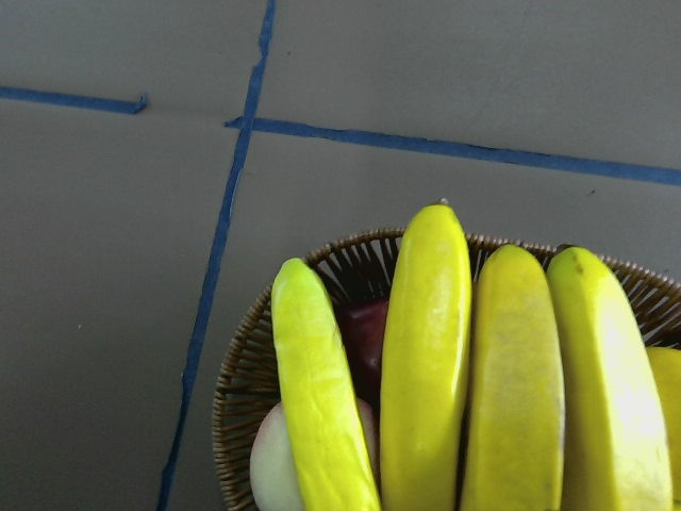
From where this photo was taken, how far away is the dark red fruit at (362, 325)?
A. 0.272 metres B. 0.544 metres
A

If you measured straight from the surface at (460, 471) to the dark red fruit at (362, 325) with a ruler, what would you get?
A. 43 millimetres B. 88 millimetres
B

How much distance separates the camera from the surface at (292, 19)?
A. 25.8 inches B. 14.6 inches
B

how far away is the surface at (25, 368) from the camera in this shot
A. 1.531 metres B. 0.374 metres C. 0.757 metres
B

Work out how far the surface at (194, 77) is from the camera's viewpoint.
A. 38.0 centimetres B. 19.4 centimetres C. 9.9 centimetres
A

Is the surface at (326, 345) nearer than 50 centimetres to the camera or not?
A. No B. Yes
B

